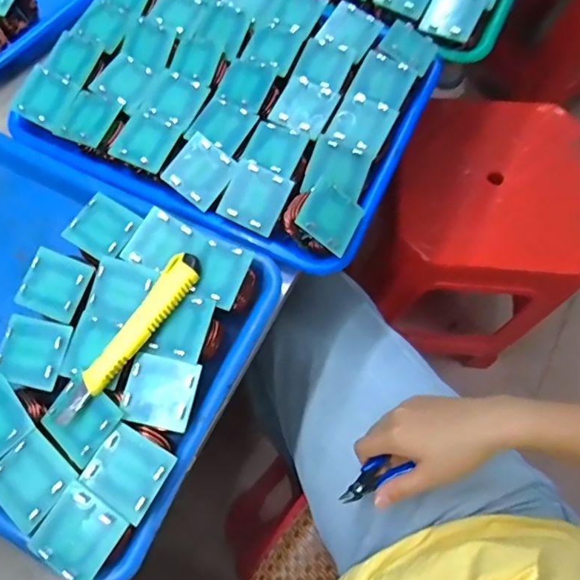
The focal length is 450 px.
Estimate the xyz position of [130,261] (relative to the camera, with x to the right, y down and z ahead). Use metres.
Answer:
(-0.117, -0.021, 0.324)

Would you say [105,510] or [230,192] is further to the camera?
[230,192]

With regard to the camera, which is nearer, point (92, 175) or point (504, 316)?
point (92, 175)

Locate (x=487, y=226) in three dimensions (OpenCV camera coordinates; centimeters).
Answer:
(29.7, -9.7, 69.2)

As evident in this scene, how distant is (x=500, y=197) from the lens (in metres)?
0.687

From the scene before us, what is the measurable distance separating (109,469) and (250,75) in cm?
32.3

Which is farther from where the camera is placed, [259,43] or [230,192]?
[259,43]

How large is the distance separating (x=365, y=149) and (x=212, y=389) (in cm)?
21.3

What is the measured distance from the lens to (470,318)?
1.056 m

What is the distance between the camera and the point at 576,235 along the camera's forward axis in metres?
0.637

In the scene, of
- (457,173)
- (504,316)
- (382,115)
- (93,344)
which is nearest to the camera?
(93,344)

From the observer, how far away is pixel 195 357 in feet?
1.005

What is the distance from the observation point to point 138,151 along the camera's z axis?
0.352 m

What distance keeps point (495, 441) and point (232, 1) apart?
0.445 meters

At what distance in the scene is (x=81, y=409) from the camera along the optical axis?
0.946 feet

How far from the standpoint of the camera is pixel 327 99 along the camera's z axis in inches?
14.65

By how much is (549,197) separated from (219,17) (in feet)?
1.692

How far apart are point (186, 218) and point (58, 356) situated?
5.46 inches

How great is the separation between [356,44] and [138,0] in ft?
0.691

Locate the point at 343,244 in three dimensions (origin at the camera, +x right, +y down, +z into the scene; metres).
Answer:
(0.039, -0.034, 0.334)

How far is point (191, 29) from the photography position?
400 millimetres

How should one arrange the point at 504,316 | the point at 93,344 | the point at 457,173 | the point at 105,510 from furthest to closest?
the point at 504,316
the point at 457,173
the point at 93,344
the point at 105,510

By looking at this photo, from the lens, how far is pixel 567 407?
372mm
